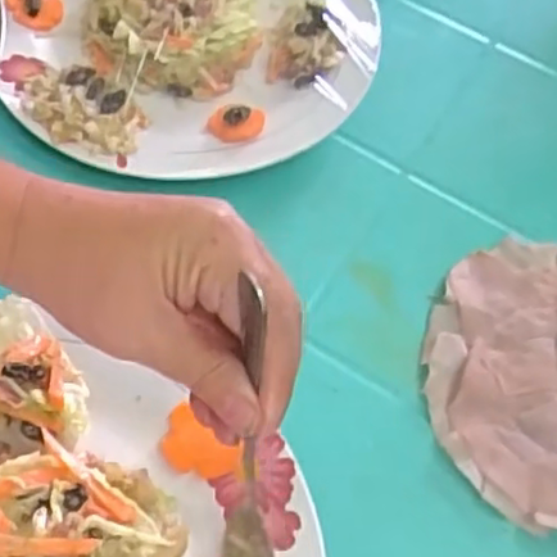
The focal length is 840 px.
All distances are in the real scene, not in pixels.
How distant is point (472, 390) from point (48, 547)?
0.782 feet

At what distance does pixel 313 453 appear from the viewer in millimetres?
439

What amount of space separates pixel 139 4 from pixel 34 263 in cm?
28.9

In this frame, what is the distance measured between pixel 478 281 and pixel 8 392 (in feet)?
0.880

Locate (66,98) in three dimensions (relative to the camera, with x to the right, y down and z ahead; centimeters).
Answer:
(-12.6, -10.7, 48.2)

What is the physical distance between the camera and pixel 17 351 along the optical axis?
394mm

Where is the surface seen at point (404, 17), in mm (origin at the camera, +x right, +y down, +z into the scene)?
(84, -179, 596)

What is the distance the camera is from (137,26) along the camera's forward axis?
0.509 meters

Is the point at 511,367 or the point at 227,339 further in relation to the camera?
the point at 511,367

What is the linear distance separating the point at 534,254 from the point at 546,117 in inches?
4.65

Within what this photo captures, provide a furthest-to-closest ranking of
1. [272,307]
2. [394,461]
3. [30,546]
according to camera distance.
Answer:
[394,461] > [30,546] > [272,307]

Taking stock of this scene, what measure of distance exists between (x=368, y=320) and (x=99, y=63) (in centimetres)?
22.5

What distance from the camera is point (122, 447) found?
410 millimetres

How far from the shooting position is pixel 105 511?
0.346 metres

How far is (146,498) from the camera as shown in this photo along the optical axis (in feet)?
1.249

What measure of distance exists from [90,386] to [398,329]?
0.172 m

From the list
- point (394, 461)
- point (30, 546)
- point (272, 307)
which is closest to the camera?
point (272, 307)

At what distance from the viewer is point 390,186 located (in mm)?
525

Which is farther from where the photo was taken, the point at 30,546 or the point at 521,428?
the point at 521,428

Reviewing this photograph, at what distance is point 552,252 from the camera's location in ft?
1.682

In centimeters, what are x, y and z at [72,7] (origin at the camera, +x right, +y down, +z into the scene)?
(-13.4, -17.6, 52.8)

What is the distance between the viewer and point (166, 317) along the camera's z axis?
10.94 inches

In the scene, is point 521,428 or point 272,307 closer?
point 272,307
